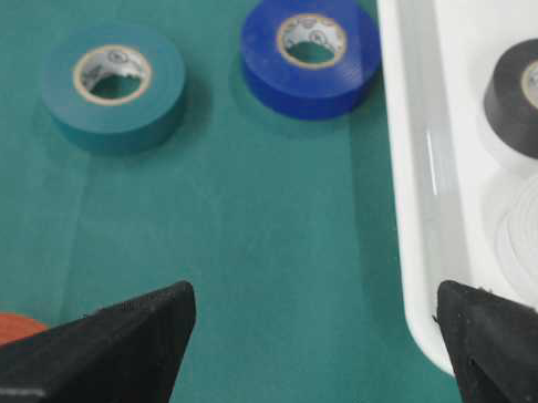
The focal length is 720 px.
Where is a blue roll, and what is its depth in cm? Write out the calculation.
Position in the image: (128, 124)
Edge pixels: (42, 88), (184, 88)
Size in pixels = 184 - 42 = 142 px
Actual size ≈ 6.6 cm
Depth = focal length × actual size / size in pixels = 720 × 6.6 / 142 = 33.5 cm
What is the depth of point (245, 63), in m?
0.36
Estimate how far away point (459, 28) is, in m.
0.40
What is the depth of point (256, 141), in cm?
35.9
